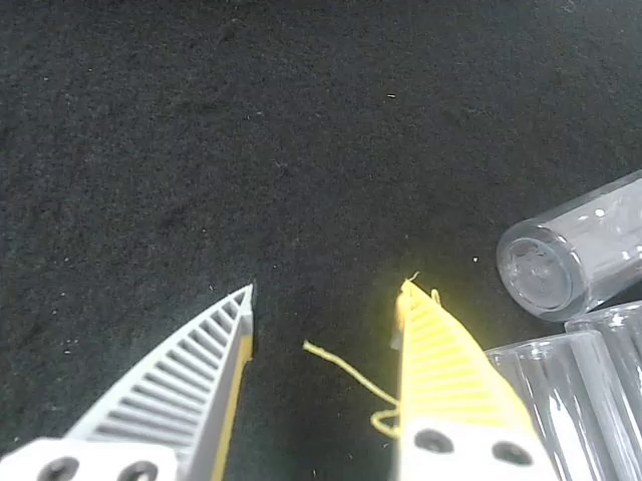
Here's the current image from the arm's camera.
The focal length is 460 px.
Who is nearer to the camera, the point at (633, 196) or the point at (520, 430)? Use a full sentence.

Of the point at (633, 196) and the point at (520, 430), the one in front from the camera's view is the point at (520, 430).

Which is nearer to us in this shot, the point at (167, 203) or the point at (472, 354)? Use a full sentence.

The nearer to the camera, of the point at (167, 203) and the point at (472, 354), is the point at (472, 354).

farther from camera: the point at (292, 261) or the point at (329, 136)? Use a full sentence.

Of the two, the point at (292, 261) and the point at (329, 136), the farther is the point at (329, 136).

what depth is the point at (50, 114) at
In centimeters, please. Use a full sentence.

From the viewpoint of this photo, the point at (50, 114) is 19.2 cm away.

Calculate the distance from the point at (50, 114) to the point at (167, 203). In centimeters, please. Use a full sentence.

Going straight from the point at (50, 114) to the point at (167, 203) covers 6.4 cm.

